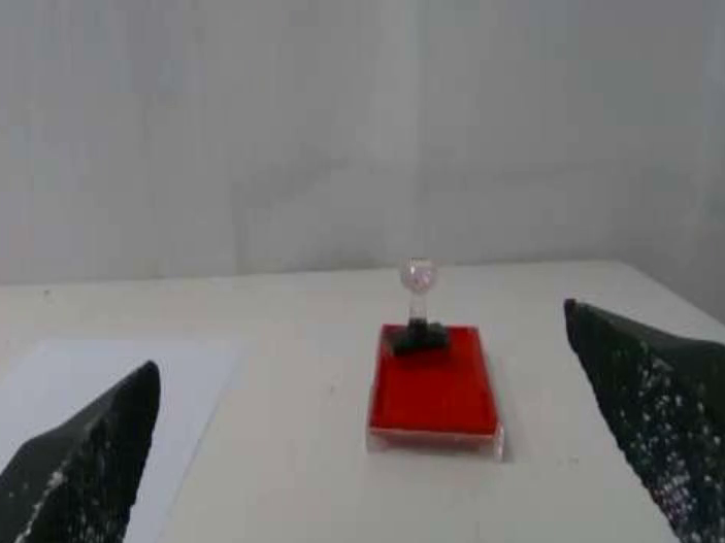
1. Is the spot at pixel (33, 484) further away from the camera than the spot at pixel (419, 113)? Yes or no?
no
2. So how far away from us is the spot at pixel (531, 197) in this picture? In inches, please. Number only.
24.7
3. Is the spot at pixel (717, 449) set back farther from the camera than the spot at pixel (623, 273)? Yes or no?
no
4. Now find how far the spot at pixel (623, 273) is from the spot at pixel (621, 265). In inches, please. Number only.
0.8
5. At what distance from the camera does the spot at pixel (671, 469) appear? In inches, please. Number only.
3.6
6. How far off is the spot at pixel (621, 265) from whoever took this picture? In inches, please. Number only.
24.8
